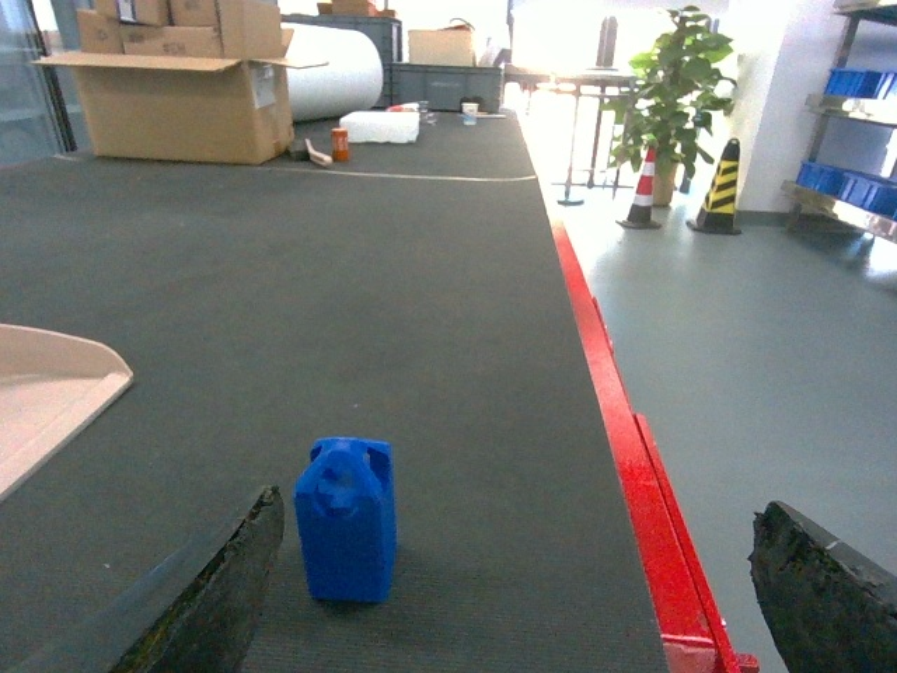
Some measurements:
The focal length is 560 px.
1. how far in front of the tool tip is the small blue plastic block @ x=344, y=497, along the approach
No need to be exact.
5 in ahead.
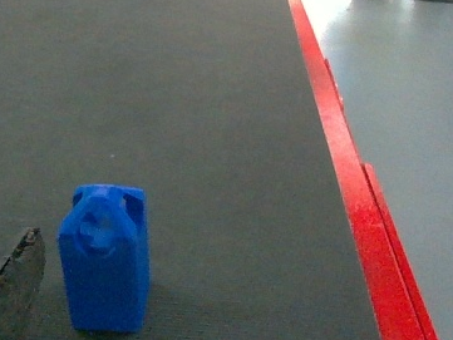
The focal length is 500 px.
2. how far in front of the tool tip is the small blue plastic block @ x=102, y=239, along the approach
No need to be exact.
5 in ahead.
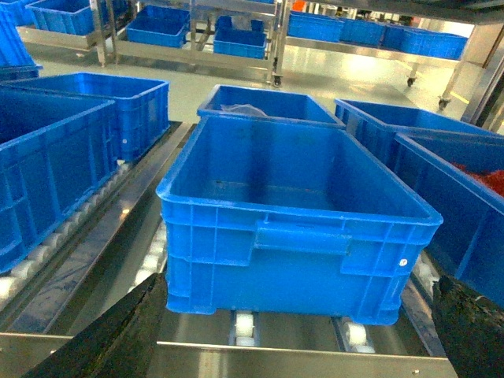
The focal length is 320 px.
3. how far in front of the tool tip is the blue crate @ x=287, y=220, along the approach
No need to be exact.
8 in ahead.
